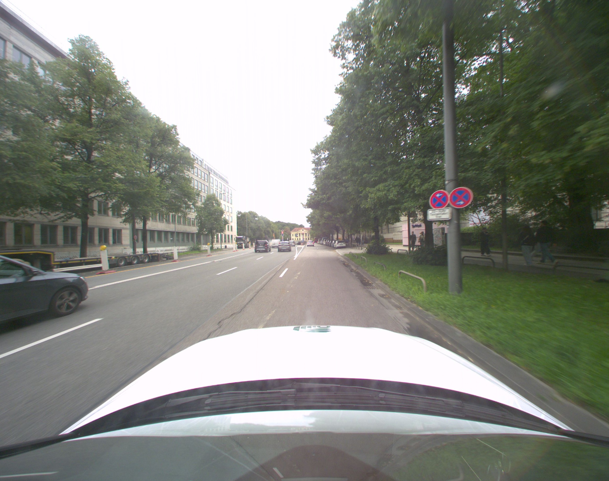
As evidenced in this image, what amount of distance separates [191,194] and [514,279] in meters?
28.6

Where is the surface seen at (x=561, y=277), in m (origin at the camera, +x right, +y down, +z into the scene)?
(6.99, 1.06, 6.30)

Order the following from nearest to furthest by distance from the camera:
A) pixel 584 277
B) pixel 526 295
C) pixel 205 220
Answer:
pixel 526 295
pixel 584 277
pixel 205 220

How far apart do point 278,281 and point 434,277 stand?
525 cm

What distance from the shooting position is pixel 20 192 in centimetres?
1183

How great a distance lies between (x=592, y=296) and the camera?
420cm

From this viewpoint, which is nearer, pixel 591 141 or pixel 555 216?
pixel 591 141

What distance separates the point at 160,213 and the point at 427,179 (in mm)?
32425

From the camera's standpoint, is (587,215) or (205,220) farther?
(205,220)

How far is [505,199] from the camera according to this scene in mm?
8037

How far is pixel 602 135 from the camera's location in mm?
2745

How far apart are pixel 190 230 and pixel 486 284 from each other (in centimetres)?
5292

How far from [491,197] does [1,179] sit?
20377 mm

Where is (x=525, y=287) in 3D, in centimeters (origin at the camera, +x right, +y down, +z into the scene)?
(518, 113, 544)

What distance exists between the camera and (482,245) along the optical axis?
14.0m

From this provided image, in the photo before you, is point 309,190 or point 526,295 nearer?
point 526,295

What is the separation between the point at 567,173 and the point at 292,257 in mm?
18116

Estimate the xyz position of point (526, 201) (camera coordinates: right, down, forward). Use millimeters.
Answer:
(12013, -2066, 12578)

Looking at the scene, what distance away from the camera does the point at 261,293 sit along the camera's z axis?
6.73m

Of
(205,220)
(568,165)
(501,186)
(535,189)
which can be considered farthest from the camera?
(205,220)

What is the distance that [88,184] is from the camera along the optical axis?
16233 mm

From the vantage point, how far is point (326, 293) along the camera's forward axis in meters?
6.58

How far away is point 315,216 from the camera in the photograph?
41.4 metres
